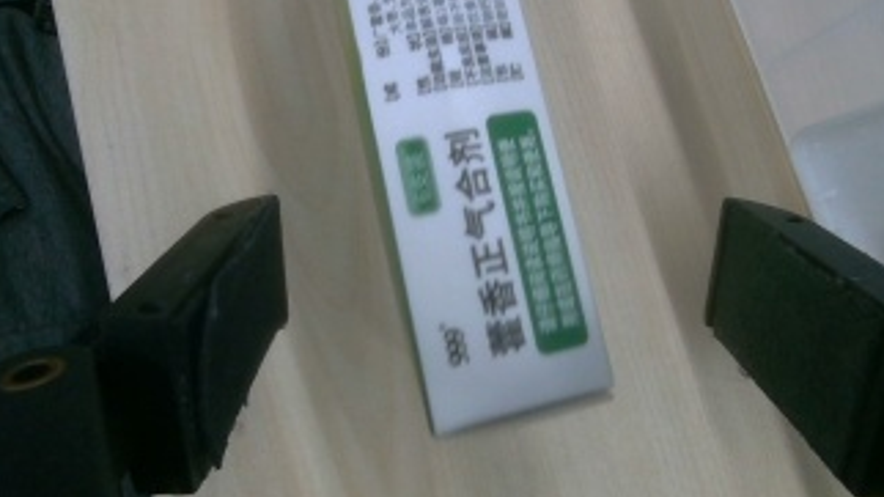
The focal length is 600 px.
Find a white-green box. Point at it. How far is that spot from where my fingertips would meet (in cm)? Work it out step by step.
Where the fingertips would meet: at (488, 224), depth ≈ 11.2 cm
White-green box: at (512, 352), depth ≈ 8.3 cm
Ahead = object depth - fingertip depth = 8.3 - 11.2 = -2.9 cm
Right of the fingertips ≈ 0.1 cm
Down from the fingertips ≈ 1.6 cm
Straight-line distance = √(ahead² + right² + down²) = √((-2.9)² + 0.1² + 1.6²) = 3.3 cm
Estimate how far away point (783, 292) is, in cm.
8.2
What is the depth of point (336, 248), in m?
0.18
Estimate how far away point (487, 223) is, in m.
0.09
